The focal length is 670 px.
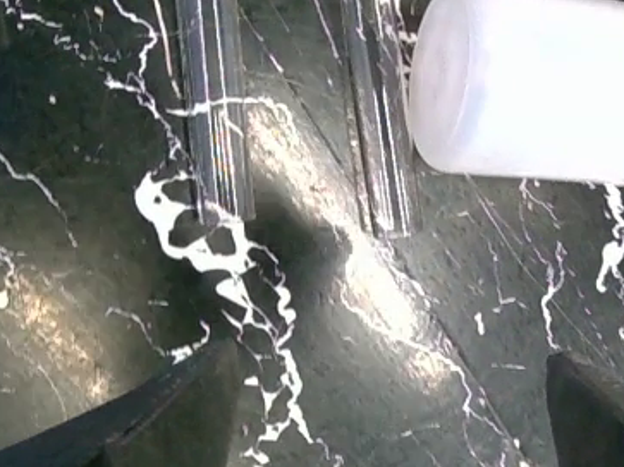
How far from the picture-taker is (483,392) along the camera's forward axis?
25.5cm

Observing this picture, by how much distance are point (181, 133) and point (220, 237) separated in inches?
1.41

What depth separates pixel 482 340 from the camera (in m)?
0.252

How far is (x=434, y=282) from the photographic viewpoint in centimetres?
24.6

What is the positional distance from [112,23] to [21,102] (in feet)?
0.118

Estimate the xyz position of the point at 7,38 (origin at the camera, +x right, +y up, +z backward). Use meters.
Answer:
(-0.088, 0.057, -0.212)

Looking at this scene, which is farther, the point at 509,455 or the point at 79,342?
the point at 509,455

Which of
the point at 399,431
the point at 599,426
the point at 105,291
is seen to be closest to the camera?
the point at 599,426

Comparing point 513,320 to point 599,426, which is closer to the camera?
point 599,426

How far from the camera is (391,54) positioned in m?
0.232

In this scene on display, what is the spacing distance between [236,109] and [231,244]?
0.045 meters

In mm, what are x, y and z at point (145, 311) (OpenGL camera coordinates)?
(-54, -26, -229)

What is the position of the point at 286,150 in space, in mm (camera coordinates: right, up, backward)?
(-8, 28, -230)

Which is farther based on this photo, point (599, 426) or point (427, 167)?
point (427, 167)

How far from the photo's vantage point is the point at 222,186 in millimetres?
228

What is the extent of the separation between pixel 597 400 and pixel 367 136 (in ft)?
0.479

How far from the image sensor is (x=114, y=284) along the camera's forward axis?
8.90 inches

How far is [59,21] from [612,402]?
18.9 cm

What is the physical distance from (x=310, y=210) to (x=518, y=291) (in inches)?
3.44

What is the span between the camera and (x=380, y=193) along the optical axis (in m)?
0.238

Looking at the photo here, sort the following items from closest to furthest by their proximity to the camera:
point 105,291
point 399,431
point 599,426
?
point 599,426, point 105,291, point 399,431

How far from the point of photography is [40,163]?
0.218 metres

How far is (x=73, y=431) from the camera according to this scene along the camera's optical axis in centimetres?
9.5
